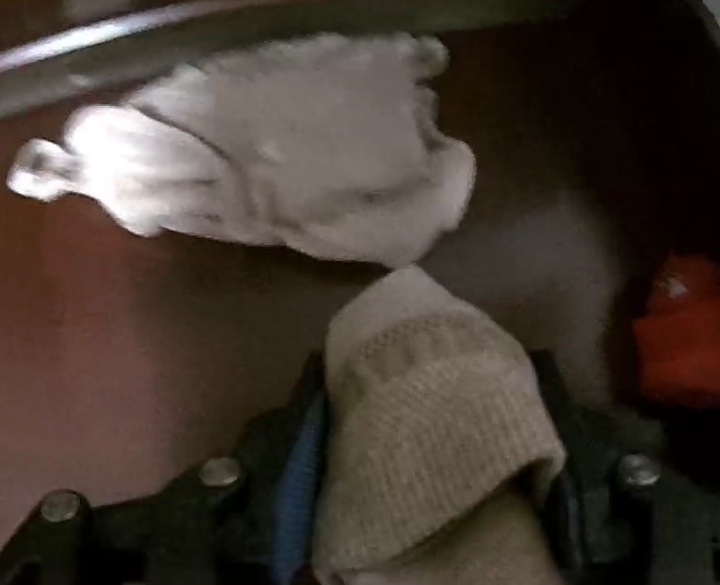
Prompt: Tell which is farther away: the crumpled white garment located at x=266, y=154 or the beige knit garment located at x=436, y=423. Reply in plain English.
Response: My answer is the crumpled white garment.

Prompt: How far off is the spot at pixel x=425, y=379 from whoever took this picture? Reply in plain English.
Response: It's roughly 96 mm from the lens.

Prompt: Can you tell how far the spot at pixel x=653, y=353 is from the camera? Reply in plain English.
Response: Estimated at 204 mm.

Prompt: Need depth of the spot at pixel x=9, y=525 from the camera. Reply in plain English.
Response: It's about 164 mm away.

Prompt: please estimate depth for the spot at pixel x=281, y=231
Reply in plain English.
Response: It's about 198 mm away.

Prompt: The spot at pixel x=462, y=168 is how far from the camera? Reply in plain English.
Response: 202 mm, roughly.

